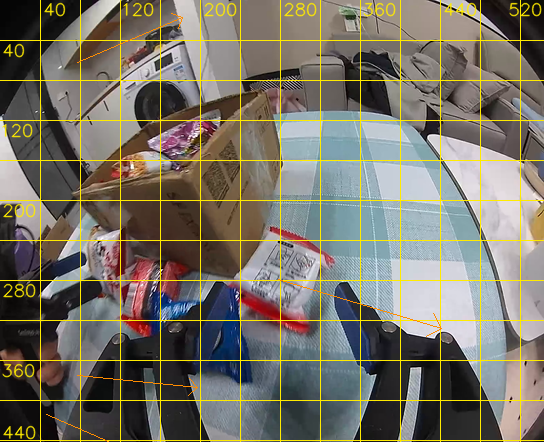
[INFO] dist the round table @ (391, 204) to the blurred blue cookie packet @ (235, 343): 0.183 m
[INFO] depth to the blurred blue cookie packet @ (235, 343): 0.109 m
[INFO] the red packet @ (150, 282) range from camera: 0.140 m
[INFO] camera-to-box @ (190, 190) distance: 0.092 m
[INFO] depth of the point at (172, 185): 0.091 m
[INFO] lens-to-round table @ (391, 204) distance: 0.187 m
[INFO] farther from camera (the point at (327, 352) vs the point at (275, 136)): The point at (275, 136)
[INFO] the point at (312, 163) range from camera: 0.252 m
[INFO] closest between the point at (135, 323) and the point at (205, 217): The point at (205, 217)
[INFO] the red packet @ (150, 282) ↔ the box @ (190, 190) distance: 0.098 m
